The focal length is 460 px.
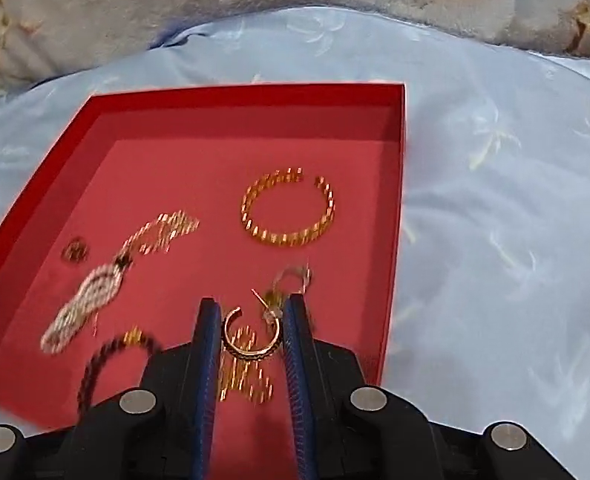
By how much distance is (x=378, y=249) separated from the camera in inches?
10.32

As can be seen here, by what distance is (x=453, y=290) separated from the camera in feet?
0.81

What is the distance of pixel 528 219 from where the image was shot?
0.26 m

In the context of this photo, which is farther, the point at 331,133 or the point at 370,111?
the point at 331,133

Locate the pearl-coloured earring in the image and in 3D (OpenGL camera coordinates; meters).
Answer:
(83, 309), at (-0.127, -0.044, -0.257)

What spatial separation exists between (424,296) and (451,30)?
23.1 centimetres

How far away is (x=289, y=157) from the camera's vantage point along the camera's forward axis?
316 millimetres

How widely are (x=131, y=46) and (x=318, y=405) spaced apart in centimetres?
46.0

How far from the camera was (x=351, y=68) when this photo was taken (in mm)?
334

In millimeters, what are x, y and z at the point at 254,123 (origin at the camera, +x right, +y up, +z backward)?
(-28, 83, -322)

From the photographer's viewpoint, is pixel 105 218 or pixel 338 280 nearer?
pixel 338 280

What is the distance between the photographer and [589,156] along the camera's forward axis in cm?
25.9

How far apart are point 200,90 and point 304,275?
152 millimetres

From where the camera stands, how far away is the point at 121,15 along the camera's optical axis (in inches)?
15.70

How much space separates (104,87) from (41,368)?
28.9cm

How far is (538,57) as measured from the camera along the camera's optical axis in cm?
31.2

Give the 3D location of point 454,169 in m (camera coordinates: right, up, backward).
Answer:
(0.104, 0.044, -0.283)

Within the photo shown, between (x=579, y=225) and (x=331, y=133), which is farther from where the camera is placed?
(x=331, y=133)
